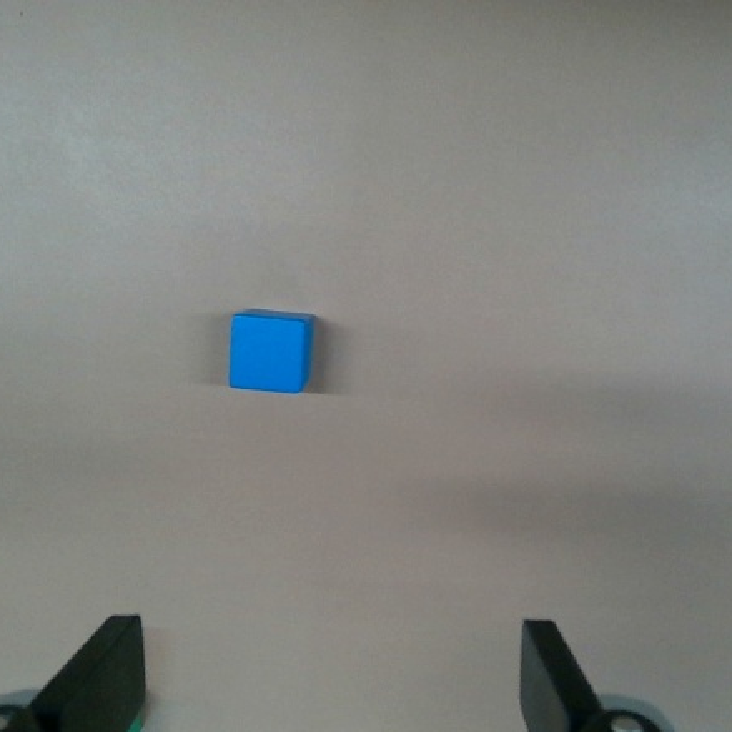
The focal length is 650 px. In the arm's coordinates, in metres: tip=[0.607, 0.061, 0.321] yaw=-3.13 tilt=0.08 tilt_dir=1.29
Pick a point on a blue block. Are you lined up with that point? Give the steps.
Blue block: pixel (268, 340)
Where the gripper would land: (372, 400)
Offset right in the picture: about -0.066 m
Offset up in the picture: about 0.050 m
Picture right, in the arm's axes = (cos(yaw), sin(yaw)) = (cos(-3.13), sin(-3.13)) = (-1.000, -0.012)
Picture up, in the arm's axes = (-sin(yaw), cos(yaw)) = (0.012, -1.000)
Move = offset right * picture right + offset up * picture up = -0.066 * (-1.000, -0.012) + 0.050 * (0.012, -1.000) = (0.067, -0.049) m
New position = tip + move = (0.607, 0.061) + (0.067, -0.049) = (0.674, 0.012) m
Length of the move = sqrt(0.067^2 + (-0.049)^2) = 0.083 m
Lined up (within 0.02 m)? 0.083 >= 0.02, so no
